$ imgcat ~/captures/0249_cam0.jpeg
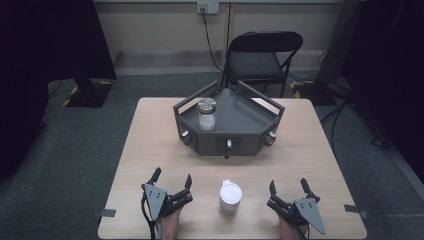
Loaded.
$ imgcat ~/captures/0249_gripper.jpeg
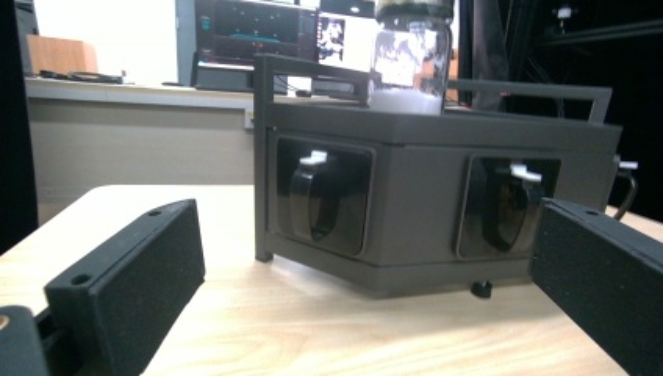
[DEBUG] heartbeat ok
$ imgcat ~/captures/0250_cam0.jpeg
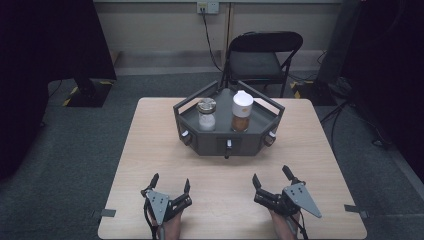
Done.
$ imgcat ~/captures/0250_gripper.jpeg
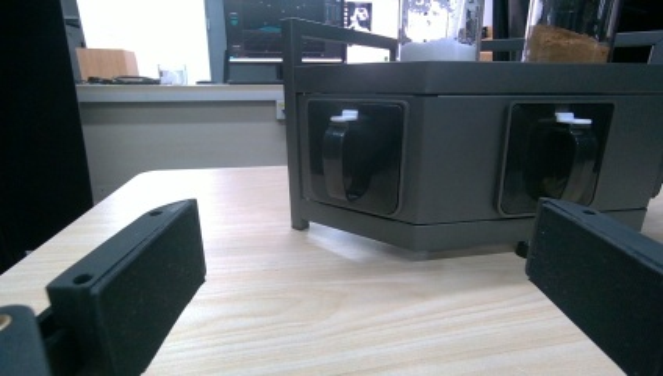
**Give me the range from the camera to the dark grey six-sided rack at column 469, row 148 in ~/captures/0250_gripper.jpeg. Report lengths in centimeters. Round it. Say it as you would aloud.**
Eighteen centimetres

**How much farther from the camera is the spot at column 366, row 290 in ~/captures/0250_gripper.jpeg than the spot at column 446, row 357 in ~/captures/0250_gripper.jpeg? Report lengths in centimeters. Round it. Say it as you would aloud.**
Four centimetres

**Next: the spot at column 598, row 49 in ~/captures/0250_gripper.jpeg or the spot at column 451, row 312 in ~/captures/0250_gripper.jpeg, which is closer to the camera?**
The spot at column 451, row 312 in ~/captures/0250_gripper.jpeg

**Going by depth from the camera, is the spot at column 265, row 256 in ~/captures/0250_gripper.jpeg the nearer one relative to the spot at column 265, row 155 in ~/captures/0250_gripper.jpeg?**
Yes

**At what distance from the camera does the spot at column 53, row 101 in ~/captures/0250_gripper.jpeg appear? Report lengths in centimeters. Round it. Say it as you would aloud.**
One hundred three centimetres

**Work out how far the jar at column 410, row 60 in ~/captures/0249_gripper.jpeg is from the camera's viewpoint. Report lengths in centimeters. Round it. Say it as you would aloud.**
Twenty-two centimetres

